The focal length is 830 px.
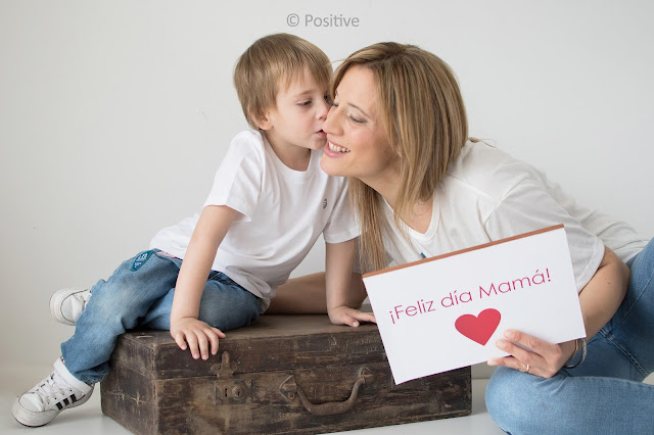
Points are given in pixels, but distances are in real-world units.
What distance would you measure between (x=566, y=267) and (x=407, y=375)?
0.30 metres

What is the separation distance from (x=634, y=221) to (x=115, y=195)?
1420mm

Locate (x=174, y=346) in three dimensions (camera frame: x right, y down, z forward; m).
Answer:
(-0.26, 0.22, 1.40)

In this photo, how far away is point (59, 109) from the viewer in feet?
6.75

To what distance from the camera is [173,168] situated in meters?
2.12

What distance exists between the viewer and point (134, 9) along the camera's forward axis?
6.77 feet

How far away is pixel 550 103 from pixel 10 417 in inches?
62.2

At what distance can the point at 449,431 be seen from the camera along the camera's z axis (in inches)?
61.2

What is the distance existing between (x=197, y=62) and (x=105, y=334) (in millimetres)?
843

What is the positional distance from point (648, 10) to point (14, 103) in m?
1.73

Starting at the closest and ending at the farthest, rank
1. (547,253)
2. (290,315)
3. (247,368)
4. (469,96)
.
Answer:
(547,253)
(247,368)
(290,315)
(469,96)

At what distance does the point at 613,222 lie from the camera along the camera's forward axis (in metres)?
1.61

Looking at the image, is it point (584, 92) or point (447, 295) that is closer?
point (447, 295)

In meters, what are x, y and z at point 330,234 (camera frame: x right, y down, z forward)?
(0.01, 0.04, 1.72)

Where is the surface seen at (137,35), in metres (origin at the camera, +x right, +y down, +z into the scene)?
(-0.47, -0.46, 2.07)

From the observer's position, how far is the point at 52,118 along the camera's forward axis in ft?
6.74

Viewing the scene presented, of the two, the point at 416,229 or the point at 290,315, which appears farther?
the point at 290,315

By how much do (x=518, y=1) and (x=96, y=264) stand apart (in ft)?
4.38

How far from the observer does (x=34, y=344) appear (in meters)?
2.11

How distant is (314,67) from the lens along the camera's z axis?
5.26 ft

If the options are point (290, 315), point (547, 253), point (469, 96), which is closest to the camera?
point (547, 253)

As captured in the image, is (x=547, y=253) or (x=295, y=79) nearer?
(x=547, y=253)

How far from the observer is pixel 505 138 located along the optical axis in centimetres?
228
